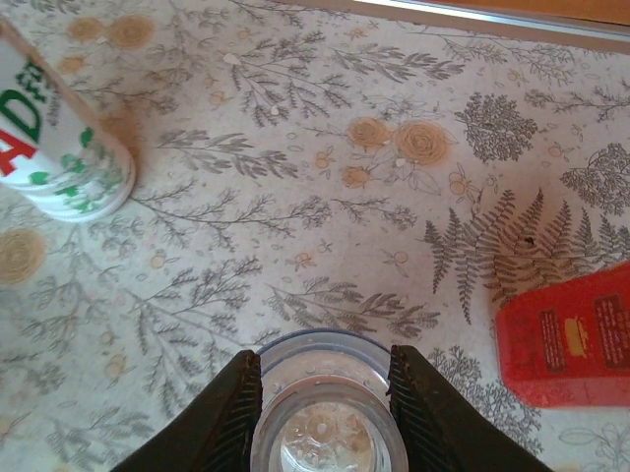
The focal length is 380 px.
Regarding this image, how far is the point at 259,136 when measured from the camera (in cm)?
28.4

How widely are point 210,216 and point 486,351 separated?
19.6 cm

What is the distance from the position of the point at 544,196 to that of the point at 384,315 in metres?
0.143

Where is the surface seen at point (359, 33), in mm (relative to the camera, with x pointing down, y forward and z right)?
(-173, 320, 36)

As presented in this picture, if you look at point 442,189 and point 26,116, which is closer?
point 26,116

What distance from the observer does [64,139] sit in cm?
19.6

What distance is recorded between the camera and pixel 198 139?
11.17 inches

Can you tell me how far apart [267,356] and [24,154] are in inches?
6.61

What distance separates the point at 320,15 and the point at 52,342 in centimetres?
32.0

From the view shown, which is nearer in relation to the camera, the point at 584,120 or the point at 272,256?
the point at 272,256

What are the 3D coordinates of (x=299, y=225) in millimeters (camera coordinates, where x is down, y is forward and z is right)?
(-9, 259, -11)

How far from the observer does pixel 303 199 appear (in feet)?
0.872

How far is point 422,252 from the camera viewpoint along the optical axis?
0.826 feet

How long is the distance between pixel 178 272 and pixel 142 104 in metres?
0.143

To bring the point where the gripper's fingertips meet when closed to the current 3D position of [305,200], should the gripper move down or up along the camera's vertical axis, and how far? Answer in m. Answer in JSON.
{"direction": "up", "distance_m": 0.059}

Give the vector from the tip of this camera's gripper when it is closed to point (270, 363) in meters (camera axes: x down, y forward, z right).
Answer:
(0.001, 0.008, -0.015)

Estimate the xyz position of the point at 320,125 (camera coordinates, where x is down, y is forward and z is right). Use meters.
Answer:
(-0.086, 0.287, 0.003)

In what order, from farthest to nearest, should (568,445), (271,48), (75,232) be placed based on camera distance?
(271,48), (75,232), (568,445)

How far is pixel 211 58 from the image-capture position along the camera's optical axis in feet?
1.020

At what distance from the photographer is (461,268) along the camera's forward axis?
0.248 meters

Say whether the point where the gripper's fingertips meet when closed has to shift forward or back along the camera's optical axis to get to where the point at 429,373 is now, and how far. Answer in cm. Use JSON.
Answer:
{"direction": "back", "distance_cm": 2.1}

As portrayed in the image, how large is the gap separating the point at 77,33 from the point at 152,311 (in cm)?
25.5

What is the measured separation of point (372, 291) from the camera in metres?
0.243

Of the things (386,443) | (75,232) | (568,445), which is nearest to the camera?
(386,443)

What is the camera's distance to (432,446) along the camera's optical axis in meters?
0.062

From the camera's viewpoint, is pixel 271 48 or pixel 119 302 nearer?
pixel 119 302

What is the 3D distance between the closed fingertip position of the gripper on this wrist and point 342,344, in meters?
0.010
